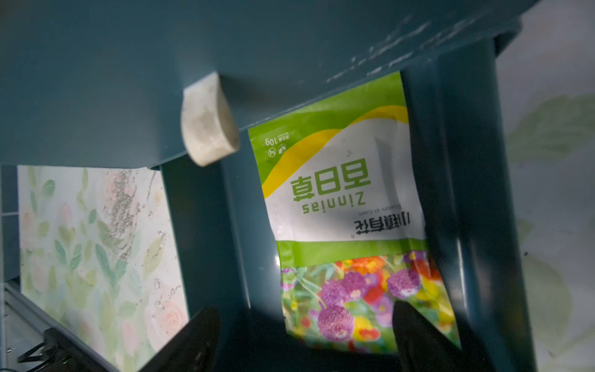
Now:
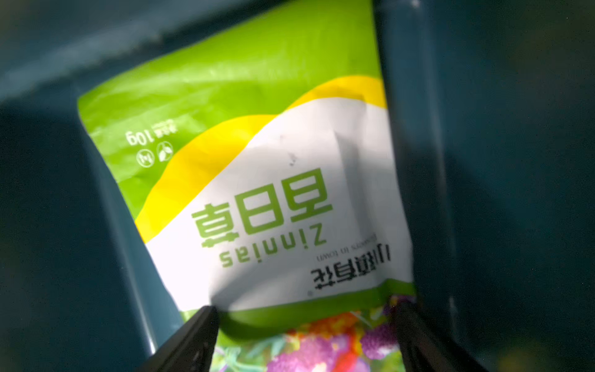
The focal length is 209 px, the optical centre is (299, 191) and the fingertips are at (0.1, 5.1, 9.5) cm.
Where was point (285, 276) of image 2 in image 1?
[338, 223]
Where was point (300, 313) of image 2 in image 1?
[345, 249]
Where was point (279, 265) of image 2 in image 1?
[335, 215]
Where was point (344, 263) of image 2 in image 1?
[376, 219]
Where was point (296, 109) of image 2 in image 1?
[353, 125]
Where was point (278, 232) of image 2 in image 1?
[336, 195]
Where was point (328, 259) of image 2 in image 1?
[366, 215]
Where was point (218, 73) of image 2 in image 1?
[314, 108]
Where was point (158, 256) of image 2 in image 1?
[270, 206]
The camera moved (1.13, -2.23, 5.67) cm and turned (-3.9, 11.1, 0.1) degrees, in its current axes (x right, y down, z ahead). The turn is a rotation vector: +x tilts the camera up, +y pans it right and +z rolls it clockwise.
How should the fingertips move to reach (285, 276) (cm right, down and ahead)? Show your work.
In image 1: (338, 223)
Lens distortion: small
Corrected for the turn = (338, 223) rotated by (3.9, -11.1, -0.1) degrees = (297, 208)
Disparity in y = 208 - 276 = -68 px
Pixels from centre = 208 - 191 = 17 px
Depth = (focal length × move down - pixels from centre × move ahead) / disparity = (209 × (-2.23) - 17 × 5.67) / (-68) = (-466.07 - 96.39) / (-68) = -562.46 / (-68) = 8.3 cm
Right of the camera ≈ -0.6 cm
Down from the camera ≈ 3.1 cm
Offset = (right, down, depth) - fingertips = (-0.6, 3.1, 8.3) - (0.1, 5.1, 9.5) = (-0.7, -2.0, -1.2) cm
Between the fingers? no
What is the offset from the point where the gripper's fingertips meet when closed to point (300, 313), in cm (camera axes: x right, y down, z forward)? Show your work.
In image 1: (345, 249)
Lens distortion: small
Corrected for the turn = (345, 249) rotated by (3.9, -11.1, -0.1) degrees = (303, 233)
Disparity in y = 233 - 313 = -80 px
Pixels from centre = 233 - 191 = 42 px
Depth = (focal length × move down - pixels from centre × move ahead) / disparity = (209 × (-2.23) - 42 × 5.67) / (-80) = (-466.07 - 238.14) / (-80) = -704.21 / (-80) = 8.8 cm
Right of the camera ≈ 0.0 cm
Down from the camera ≈ 4.8 cm
Offset = (right, down, depth) - fingertips = (0.0, 4.8, 8.8) - (0.1, 5.1, 9.5) = (-0.1, -0.3, -0.7) cm
Between the fingers? yes
